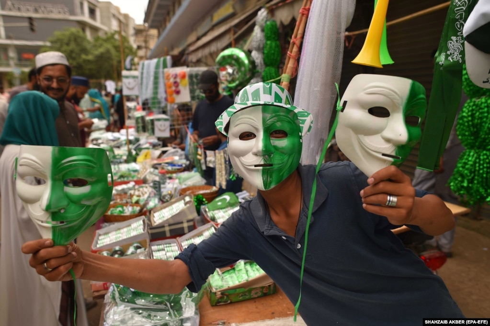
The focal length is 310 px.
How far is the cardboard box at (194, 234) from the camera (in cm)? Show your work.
Opposite edges: (179, 246), (216, 227)
Actual span ≈ 31.8 cm
Span in the image = √((216 - 179)² + (246 - 227)²) = 42 px
Depth = focal length · actual span / span in the image = 310 · 31.8 / 42 = 234.7 cm
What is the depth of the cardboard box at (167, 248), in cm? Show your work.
Opposite edges: (150, 249), (181, 249)
Actual span ≈ 23.6 cm
Span in the image = 181 - 150 = 31 px
Depth = focal length · actual span / span in the image = 310 · 23.6 / 31 = 236.0 cm
